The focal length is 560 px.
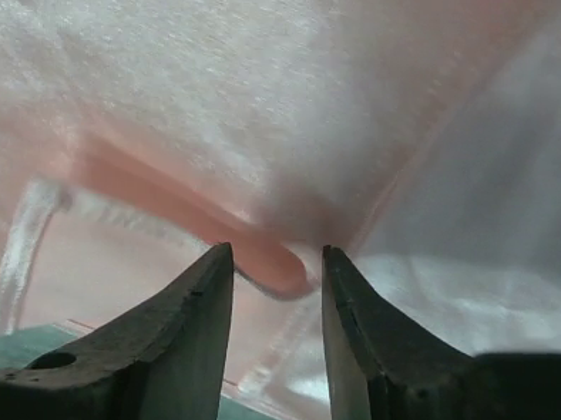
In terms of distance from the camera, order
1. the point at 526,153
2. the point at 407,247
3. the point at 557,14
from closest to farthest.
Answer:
the point at 557,14, the point at 526,153, the point at 407,247

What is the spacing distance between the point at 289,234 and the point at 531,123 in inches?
2.79

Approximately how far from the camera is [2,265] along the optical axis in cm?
19.1

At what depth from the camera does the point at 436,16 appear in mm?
114

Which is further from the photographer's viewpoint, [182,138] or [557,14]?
[182,138]

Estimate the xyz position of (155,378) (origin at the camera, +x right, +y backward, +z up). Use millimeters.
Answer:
(-17, -77, -23)

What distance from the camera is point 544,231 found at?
143 millimetres

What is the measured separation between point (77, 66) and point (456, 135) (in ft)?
0.309

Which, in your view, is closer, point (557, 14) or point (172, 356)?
point (172, 356)

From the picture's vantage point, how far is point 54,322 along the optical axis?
0.674 feet

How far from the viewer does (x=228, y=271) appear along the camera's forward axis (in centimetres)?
14.5

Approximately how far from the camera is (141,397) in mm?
71

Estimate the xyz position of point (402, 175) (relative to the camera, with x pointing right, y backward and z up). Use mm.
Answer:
(31, -141, 9)

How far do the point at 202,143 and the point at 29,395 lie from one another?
0.108 m

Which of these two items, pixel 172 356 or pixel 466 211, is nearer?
pixel 172 356

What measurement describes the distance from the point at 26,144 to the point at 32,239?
3.7 cm

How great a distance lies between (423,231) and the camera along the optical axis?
0.496 feet

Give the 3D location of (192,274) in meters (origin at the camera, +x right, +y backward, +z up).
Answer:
(-0.019, -0.121, -0.014)

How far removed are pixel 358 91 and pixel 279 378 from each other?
0.121 m

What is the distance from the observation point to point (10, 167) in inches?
6.46

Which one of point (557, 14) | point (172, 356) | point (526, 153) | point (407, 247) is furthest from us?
point (407, 247)

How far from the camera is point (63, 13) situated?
0.130 m
